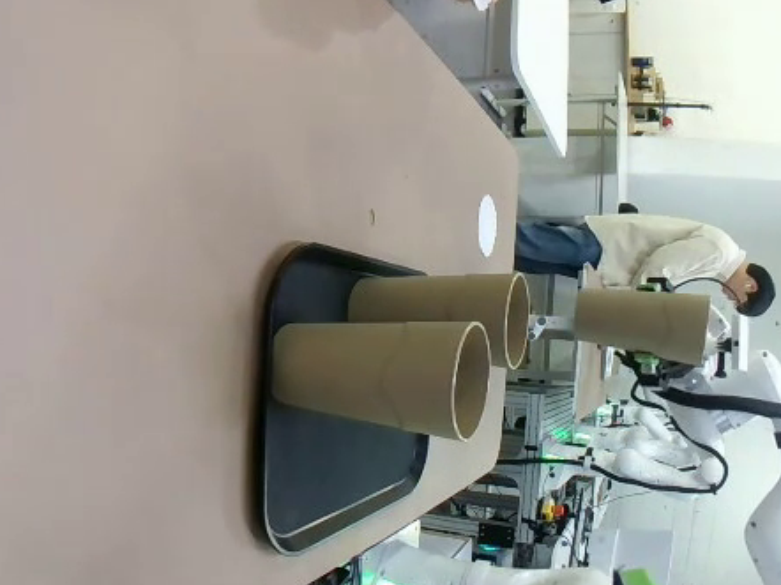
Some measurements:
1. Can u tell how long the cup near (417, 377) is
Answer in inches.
6.6in
